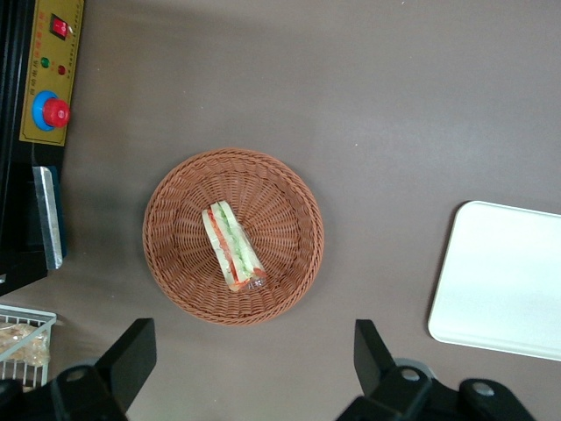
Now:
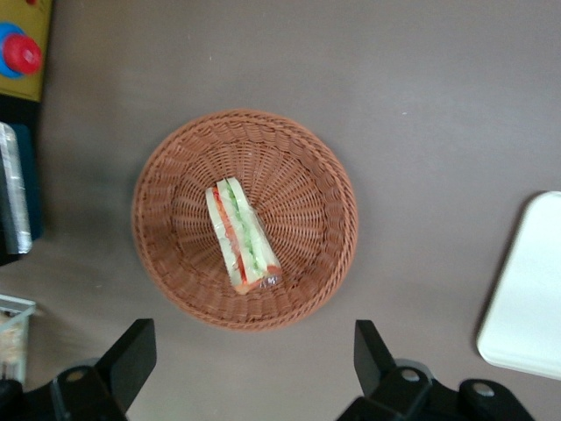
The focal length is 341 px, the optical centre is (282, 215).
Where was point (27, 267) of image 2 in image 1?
[51, 284]
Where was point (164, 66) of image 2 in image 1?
[165, 114]
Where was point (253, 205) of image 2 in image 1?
[241, 222]
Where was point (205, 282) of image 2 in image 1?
[203, 288]
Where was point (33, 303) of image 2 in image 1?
[54, 315]
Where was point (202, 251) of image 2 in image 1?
[199, 261]
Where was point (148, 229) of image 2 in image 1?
[156, 245]
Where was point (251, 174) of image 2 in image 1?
[237, 197]
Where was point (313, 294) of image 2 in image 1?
[292, 291]
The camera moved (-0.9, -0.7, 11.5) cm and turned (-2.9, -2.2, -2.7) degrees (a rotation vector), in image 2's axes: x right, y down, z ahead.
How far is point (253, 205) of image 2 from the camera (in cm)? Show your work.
Match in image 1: (241, 222)
Lens distortion: small
Corrected for the turn = (241, 222) rotated by (2.9, 2.2, 2.7) degrees = (254, 203)
Parallax in y = 203 − 205 = -2 px, too small to triangulate
Depth ≈ 47.0 cm
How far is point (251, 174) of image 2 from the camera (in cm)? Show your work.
Match in image 1: (237, 197)
Lens distortion: small
Corrected for the turn = (237, 197) rotated by (2.9, 2.2, 2.7) degrees = (251, 178)
Parallax in y = 178 − 174 = 4 px, too small to triangulate
Depth ≈ 46.3 cm
